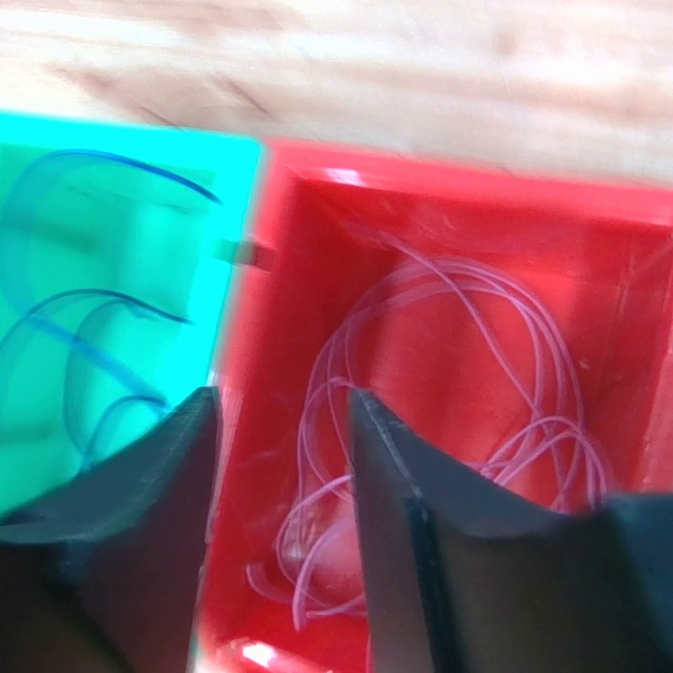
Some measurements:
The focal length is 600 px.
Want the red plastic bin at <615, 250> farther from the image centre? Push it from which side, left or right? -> left
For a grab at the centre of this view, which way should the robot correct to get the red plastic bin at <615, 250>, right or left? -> right
